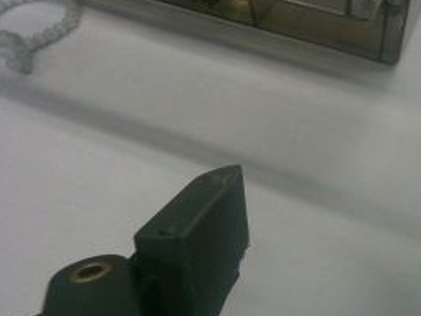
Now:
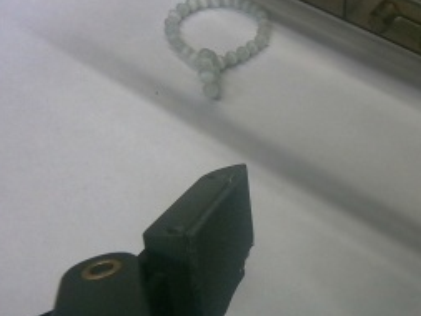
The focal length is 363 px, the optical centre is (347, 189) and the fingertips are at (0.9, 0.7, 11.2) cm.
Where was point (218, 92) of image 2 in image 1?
[23, 66]
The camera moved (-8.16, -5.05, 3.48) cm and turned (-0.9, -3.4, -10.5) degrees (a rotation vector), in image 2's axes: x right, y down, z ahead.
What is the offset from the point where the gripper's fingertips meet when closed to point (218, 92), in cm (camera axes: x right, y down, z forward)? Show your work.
Same point in image 1: (23, 66)
Lens distortion: small
Without the rotation = (23, 66) rotated by (0.9, 3.4, 10.5) degrees = (84, 13)
Parallax in x = 84 - 218 = -134 px
Pixels from centre = 84 - 347 = -263 px
Depth = (focal length * move right - pixels from centre * move ahead) / parallax = (363 * (-8.16) - (-263) * 3.48) / (-134) = (-2962.08 - (-915.24)) / (-134) = -2046.84 / (-134) = 15.3 cm
Right of the camera = (x - centre x) * depth / focal length = (218 - 347) * 15.3 / 363 = -5.4 cm
Down from the camera = (y - centre y) * depth / focal length = (92 - 189) * 15.3 / 363 = -4.1 cm
Offset = (right, down, depth) - fingertips = (-5.4, -4.1, 15.3) - (0.9, 0.7, 11.2) = (-6.3, -4.8, 4.1) cm
Between the fingers? no
